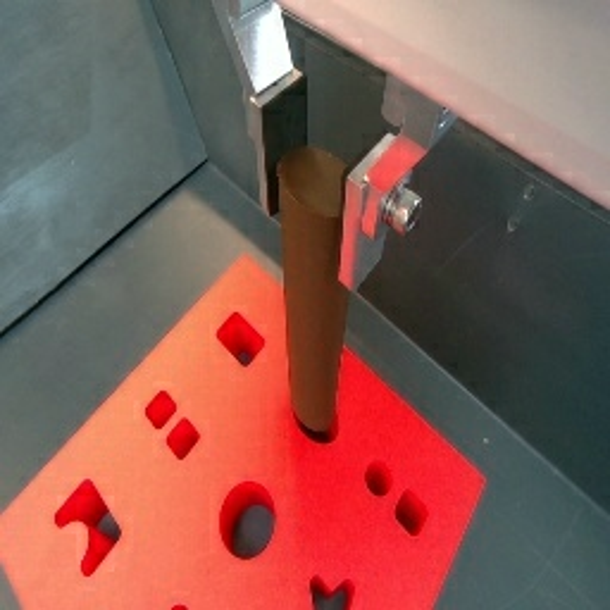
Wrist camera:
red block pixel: (177, 489)
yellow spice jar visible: nope
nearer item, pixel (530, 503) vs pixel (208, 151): pixel (530, 503)
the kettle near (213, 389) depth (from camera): not in view
